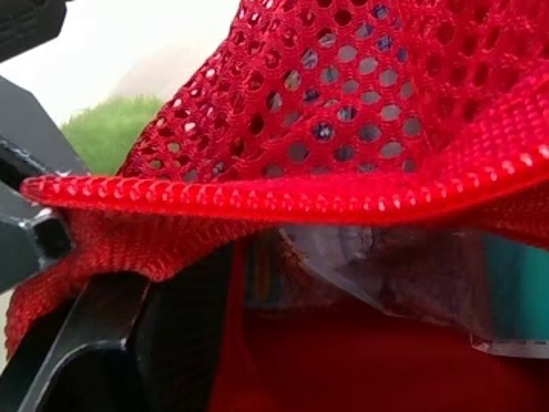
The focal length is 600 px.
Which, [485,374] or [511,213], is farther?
[485,374]

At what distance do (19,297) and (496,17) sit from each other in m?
0.066

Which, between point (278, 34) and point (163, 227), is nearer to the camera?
point (163, 227)

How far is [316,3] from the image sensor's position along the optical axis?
88 millimetres

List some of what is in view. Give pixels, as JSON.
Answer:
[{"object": "clear packet", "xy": [407, 274]}]

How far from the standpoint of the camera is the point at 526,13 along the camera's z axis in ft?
0.225

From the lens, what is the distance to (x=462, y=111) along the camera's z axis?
0.071 meters

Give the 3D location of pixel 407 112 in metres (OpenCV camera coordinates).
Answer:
(0.018, -0.012, 0.077)

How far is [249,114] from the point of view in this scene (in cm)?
8.2

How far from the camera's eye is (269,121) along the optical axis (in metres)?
0.082

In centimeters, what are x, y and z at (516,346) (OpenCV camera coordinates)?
(4.0, 2.3, 9.7)

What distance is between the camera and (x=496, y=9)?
7.3cm

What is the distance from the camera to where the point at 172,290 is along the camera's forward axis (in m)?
0.065

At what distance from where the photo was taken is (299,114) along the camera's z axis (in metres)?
0.082

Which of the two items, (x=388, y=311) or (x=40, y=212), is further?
(x=388, y=311)

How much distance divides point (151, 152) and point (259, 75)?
0.064ft
